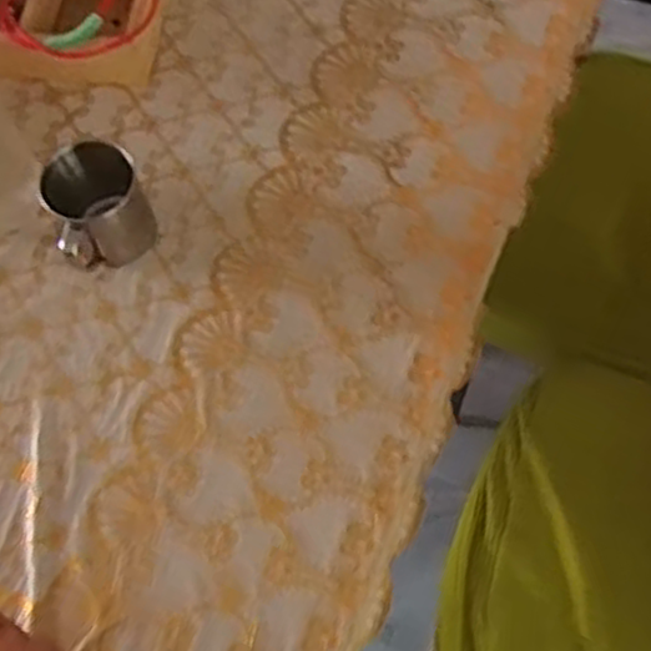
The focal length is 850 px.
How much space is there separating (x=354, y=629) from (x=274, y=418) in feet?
0.557

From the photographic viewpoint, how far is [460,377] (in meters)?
0.659

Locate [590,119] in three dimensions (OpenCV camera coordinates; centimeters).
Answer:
(33.4, -25.3, 110.2)

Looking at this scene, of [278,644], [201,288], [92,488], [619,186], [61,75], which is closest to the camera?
[278,644]

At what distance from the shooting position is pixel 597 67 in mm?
1137

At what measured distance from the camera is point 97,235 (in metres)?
0.703

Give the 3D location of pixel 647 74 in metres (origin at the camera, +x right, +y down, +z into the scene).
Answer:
(0.415, -0.315, 1.133)

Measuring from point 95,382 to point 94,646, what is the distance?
20.3cm

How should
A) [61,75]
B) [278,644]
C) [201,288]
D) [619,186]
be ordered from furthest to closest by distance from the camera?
[619,186], [61,75], [201,288], [278,644]

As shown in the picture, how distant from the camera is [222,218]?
0.739 m

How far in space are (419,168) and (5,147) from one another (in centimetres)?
35.1

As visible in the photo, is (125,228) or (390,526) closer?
(390,526)

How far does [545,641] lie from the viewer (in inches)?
32.01

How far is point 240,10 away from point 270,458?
44.8cm

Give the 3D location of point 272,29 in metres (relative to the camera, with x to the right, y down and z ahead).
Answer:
(-0.047, -0.265, 0.834)

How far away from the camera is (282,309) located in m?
0.686

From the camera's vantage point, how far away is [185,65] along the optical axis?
820 millimetres

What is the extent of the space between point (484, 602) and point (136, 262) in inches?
18.75

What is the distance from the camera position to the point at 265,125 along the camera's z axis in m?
0.780

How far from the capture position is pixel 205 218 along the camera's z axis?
736 mm

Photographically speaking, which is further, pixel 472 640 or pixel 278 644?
pixel 472 640

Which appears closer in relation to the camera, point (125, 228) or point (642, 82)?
point (125, 228)

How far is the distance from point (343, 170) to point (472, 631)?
1.530 feet
